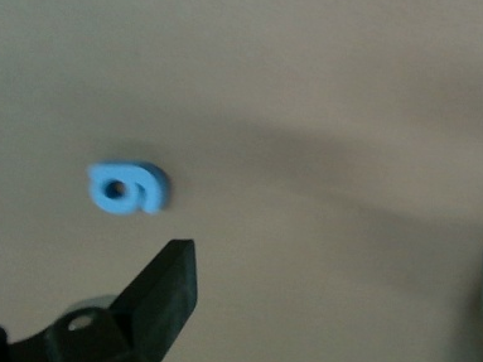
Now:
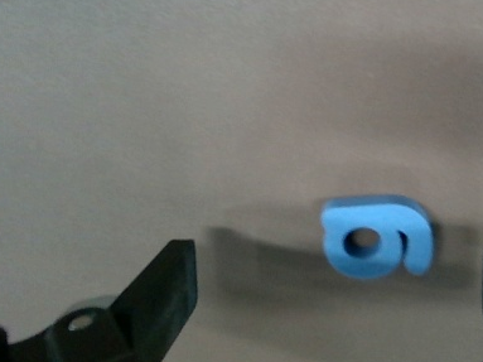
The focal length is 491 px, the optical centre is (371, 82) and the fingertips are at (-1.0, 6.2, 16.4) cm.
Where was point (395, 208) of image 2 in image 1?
[137, 169]
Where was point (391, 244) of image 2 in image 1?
[133, 192]
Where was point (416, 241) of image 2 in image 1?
[149, 192]
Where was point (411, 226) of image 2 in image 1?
[145, 181]
